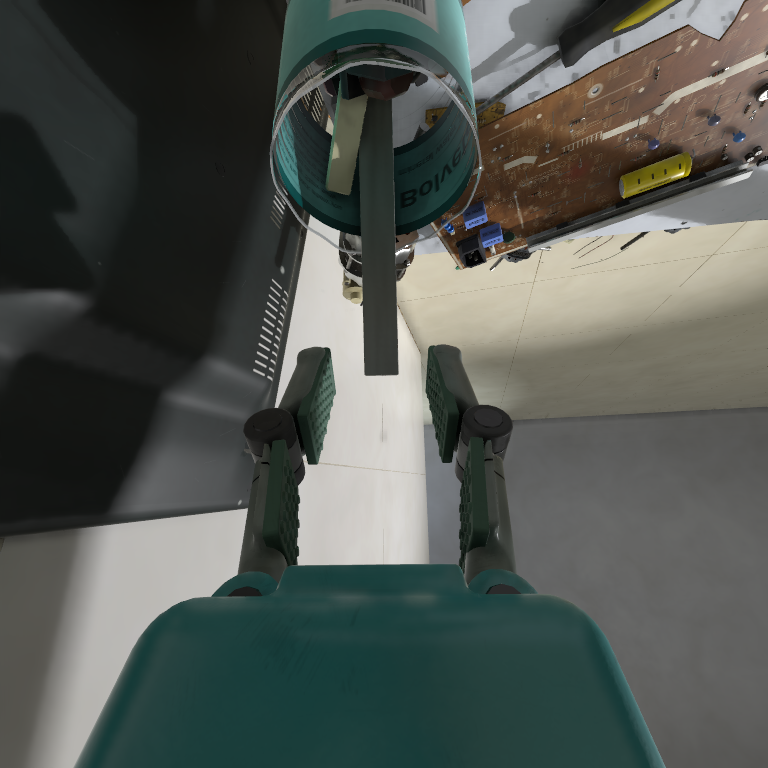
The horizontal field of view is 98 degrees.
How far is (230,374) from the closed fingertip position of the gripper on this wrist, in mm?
142

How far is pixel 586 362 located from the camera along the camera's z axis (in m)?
1.53

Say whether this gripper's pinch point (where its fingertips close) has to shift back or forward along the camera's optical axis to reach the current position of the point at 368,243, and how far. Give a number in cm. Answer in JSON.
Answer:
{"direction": "forward", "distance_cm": 3.8}

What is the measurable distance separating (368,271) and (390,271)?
12mm

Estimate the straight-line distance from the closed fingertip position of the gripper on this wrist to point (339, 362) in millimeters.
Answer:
399

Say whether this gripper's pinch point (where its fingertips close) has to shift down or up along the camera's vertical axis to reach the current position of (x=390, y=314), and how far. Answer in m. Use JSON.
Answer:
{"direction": "up", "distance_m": 0.038}

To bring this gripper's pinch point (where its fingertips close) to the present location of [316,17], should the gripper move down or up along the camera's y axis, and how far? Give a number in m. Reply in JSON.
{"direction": "up", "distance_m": 0.131}

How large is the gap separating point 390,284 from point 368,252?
0.02 metres

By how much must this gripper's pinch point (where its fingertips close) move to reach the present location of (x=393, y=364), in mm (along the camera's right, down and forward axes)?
(7, -12, 38)

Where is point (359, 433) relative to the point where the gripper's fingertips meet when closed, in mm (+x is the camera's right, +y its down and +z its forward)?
(-42, 86, 454)

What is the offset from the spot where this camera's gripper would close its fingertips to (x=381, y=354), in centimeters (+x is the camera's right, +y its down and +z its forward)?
(0.0, -1.7, 3.8)

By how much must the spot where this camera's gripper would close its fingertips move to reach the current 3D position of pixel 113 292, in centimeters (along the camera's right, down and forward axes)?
(-12.4, -4.4, 1.9)

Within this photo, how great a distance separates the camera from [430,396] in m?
0.14

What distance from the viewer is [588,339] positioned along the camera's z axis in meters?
1.28

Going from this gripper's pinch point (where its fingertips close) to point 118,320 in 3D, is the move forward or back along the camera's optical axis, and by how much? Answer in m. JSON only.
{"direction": "forward", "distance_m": 0.022}

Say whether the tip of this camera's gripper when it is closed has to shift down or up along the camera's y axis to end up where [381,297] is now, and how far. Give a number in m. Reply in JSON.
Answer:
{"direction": "up", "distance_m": 0.047}

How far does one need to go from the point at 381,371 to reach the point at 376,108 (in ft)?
0.45

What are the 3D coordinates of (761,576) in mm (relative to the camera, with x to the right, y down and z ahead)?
(2581, 1316, 2279)

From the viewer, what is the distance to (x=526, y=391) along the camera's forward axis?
2.03 m

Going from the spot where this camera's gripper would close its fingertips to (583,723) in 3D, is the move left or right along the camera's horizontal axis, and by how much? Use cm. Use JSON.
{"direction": "right", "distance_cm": 2.5}
